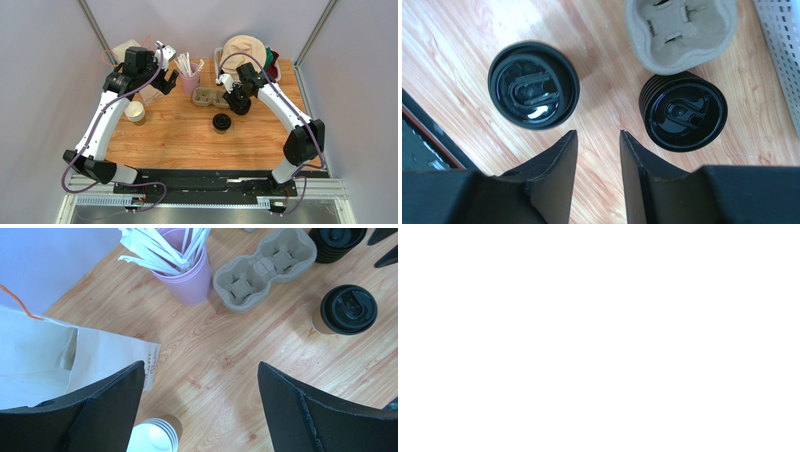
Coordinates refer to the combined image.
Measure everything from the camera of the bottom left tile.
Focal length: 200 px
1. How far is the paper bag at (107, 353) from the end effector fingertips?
19.5 cm.
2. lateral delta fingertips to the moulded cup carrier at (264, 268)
12.5 cm right.
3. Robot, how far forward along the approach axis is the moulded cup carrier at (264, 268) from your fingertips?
29.7 cm.
